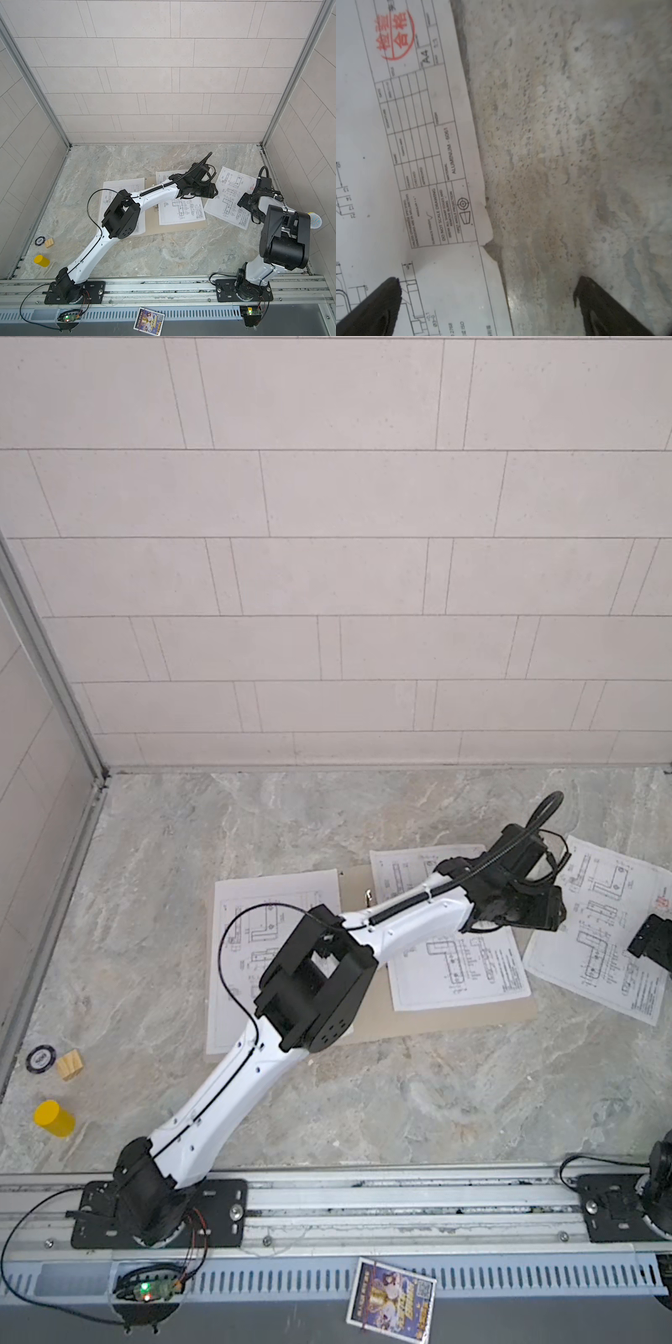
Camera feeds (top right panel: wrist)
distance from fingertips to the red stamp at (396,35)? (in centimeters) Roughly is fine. about 13 cm
